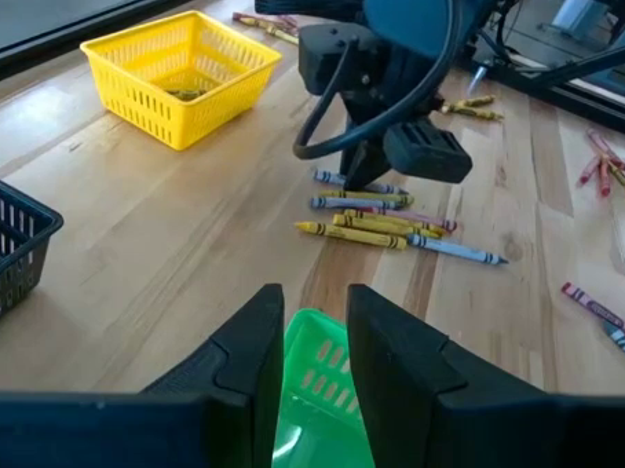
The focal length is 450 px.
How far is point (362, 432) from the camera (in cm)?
24.2
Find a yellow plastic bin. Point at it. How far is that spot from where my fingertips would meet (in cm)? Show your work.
Where the fingertips would meet: at (320, 307), depth ≈ 11.0 cm
Yellow plastic bin: at (181, 52), depth ≈ 46.1 cm
Ahead = object depth - fingertip depth = 46.1 - 11.0 = 35.1 cm
Right of the fingertips ≈ -11.2 cm
Down from the fingertips ≈ -20.2 cm
Total distance = √(ahead² + right² + down²) = √(35.1² + (-11.2)² + (-20.2)²) = 42.0 cm
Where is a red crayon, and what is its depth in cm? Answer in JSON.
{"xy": [577, 295], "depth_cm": 37.1}
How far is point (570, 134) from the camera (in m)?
0.616
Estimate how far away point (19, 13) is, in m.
2.284
